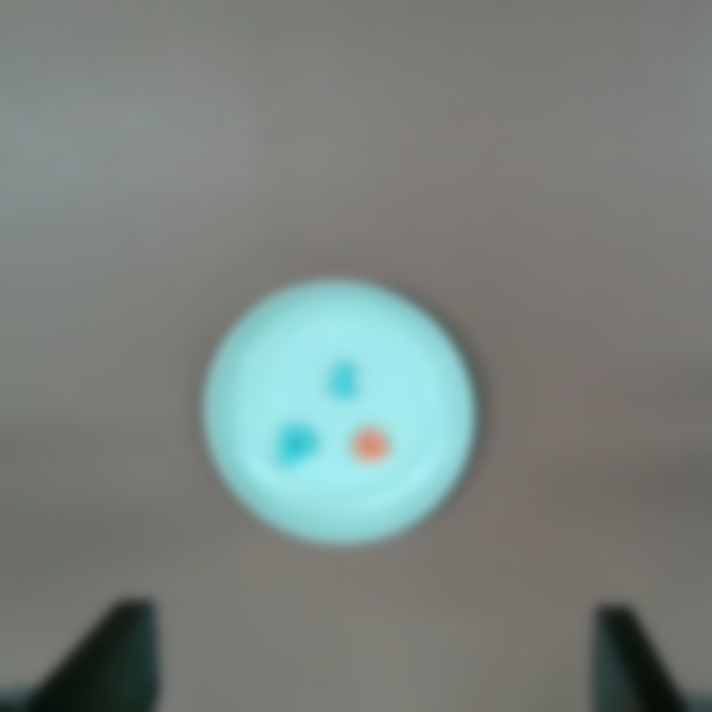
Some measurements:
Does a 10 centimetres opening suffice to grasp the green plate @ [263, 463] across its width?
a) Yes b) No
b
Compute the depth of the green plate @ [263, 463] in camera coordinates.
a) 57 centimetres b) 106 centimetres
a
